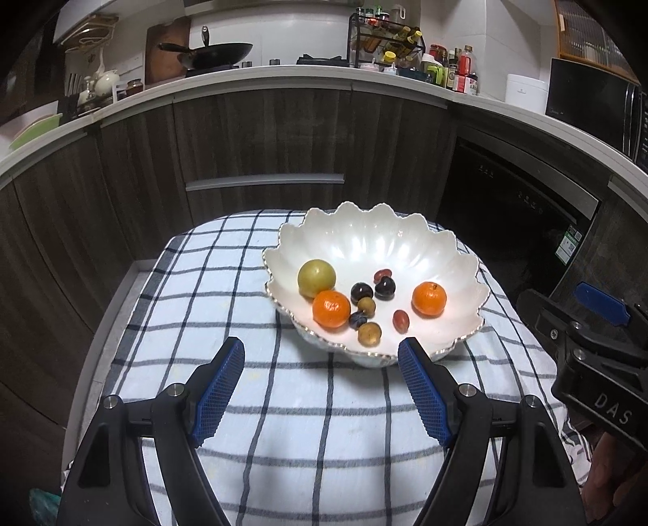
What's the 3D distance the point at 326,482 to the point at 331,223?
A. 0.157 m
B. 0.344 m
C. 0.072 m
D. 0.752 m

B

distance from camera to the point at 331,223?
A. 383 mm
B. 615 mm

A

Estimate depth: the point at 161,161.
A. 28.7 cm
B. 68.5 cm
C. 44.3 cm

B

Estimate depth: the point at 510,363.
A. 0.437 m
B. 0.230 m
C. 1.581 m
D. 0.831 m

B

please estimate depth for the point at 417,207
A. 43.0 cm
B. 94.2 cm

B

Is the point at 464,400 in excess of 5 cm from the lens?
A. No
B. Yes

B

